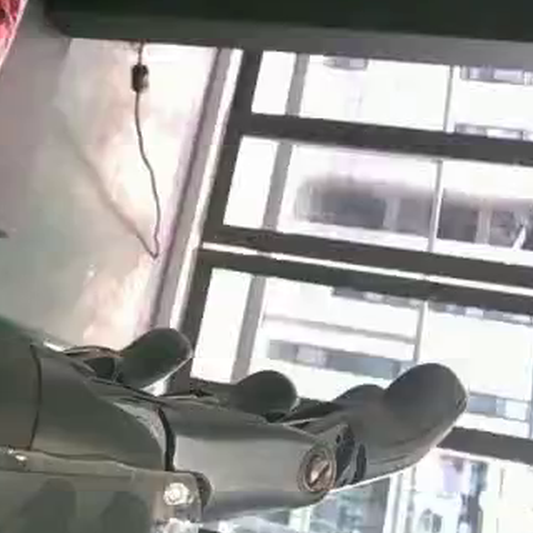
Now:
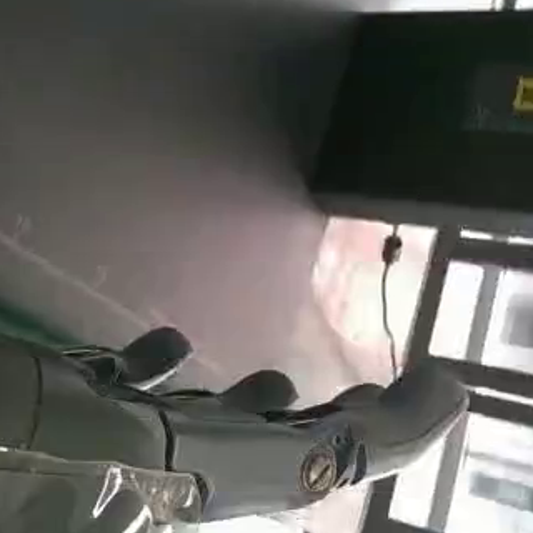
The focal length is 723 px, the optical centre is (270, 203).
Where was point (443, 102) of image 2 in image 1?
out of view
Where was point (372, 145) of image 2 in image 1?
out of view
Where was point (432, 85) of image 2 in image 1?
out of view
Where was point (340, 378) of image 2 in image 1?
[104, 208]
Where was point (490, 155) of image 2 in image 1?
out of view
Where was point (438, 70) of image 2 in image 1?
out of view
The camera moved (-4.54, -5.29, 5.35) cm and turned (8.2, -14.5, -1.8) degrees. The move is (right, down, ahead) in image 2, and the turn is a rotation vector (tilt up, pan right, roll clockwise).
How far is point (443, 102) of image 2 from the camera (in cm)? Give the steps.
Same point in image 1: out of view, so can't triangulate
Depth by eye: about 45.3 cm
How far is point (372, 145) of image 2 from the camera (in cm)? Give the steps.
Same point in image 1: out of view, so can't triangulate
Depth by eye: about 46.7 cm
